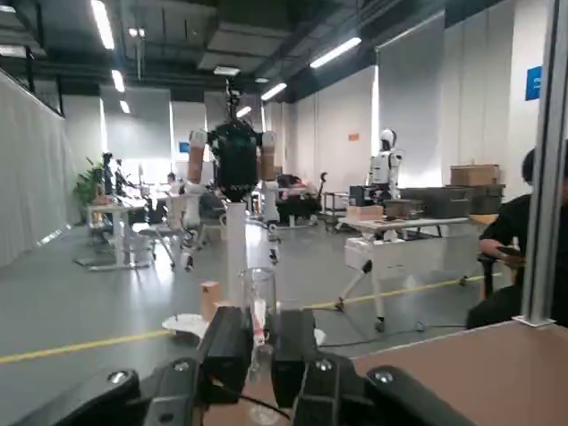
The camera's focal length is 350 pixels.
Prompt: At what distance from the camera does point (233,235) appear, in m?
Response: The depth is 2.11m.

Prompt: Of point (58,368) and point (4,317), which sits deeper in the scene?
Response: Farther: point (4,317)

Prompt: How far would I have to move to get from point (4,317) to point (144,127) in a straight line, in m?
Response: Just about 4.55m.

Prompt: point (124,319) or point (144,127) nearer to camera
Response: Point (124,319).

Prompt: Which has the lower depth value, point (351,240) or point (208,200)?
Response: Point (351,240), it seems.

